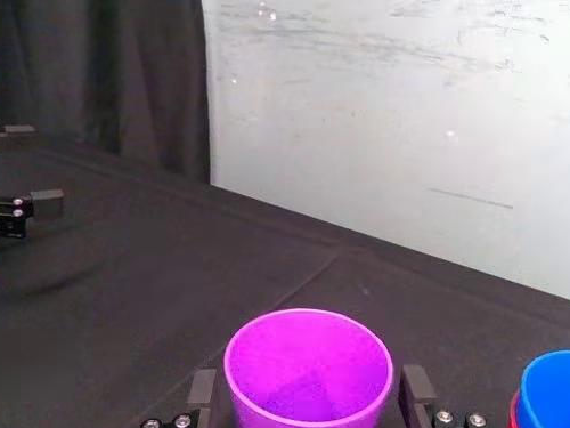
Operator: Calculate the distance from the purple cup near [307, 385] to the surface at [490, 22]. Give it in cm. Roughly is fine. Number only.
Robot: 55
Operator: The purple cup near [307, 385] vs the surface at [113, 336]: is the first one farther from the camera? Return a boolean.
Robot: false
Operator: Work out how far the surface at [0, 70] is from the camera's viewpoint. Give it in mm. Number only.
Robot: 674
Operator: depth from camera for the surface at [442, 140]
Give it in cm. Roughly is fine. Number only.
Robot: 66
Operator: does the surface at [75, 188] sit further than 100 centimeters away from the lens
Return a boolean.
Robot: false
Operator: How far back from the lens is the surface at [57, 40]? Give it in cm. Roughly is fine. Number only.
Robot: 71
